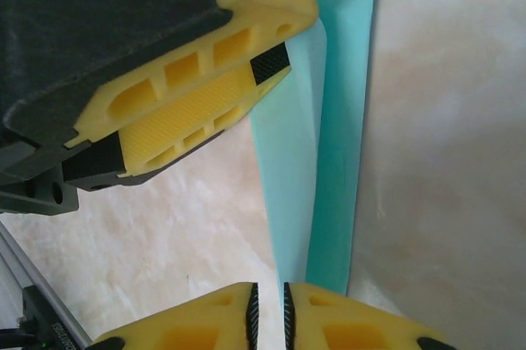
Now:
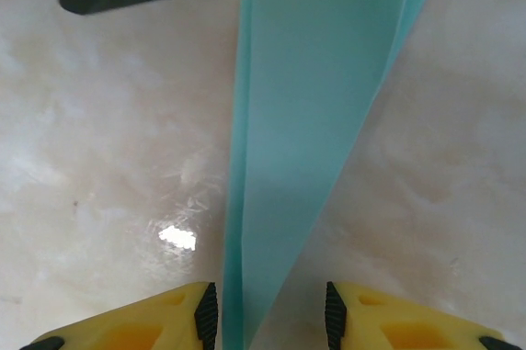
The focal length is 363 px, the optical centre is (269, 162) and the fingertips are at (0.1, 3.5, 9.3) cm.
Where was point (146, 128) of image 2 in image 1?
[210, 229]
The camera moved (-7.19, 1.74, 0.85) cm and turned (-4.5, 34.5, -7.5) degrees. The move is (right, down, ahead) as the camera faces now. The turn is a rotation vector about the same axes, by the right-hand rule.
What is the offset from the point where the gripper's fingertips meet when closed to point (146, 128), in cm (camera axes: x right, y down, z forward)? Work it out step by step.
Same point in image 1: (210, 229)
Lens distortion: small
With the camera's turn undone = (210, 229) rotated by (4.5, -34.5, 7.5) degrees = (-86, 189)
Shift in x = -86 − 146 = -232 px
Pixels from centre = -86 − 269 = -355 px
Depth = (focal length × move right − pixels from centre × move ahead) ÷ shift = (363 × (-7.19) − (-355) × 0.85) ÷ (-232) = (-2609.97 − (-301.75)) ÷ (-232) = -2308.22 ÷ (-232) = 9.9 cm
Right of the camera = (x − centre x) × depth ÷ focal length = (146 − 269) × 9.9 ÷ 363 = -3.4 cm
Down from the camera = (y − centre y) × depth ÷ focal length = (128 − 162) × 9.9 ÷ 363 = -0.9 cm
Offset = (right, down, depth) − fingertips = (-3.4, -0.9, 9.9) − (0.1, 3.5, 9.3) = (-3.5, -4.4, 0.6) cm
Would closing now pinch that exact spot? no
